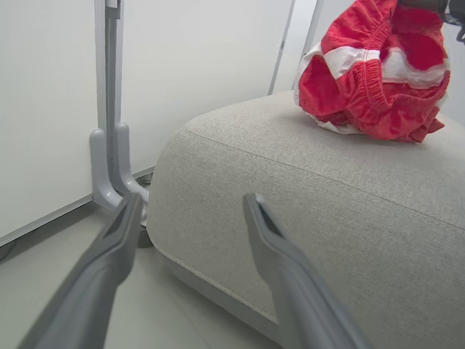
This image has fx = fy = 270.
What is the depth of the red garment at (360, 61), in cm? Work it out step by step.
Real span ≈ 17.5 cm
Opposite edges: (306, 55), (449, 73)
Apparent span = √((449 - 306)² + (73 - 55)²) = 144 px
Depth = focal length × real span / apparent span = 270 × 17.5 / 144 = 32.8 cm
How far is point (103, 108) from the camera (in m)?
0.600
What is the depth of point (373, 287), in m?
0.287
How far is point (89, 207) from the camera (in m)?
0.732
